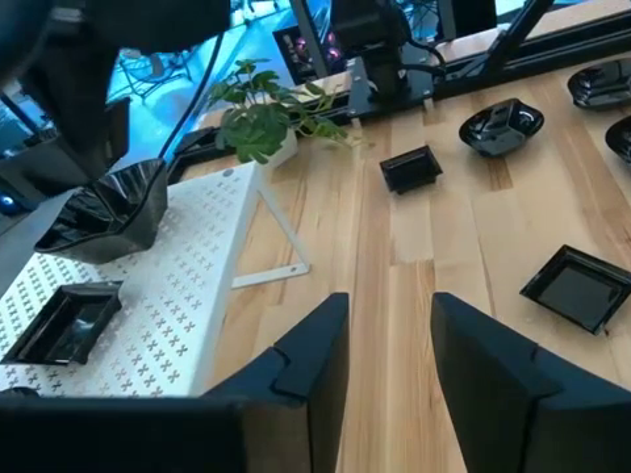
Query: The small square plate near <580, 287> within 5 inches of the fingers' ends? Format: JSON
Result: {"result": false}
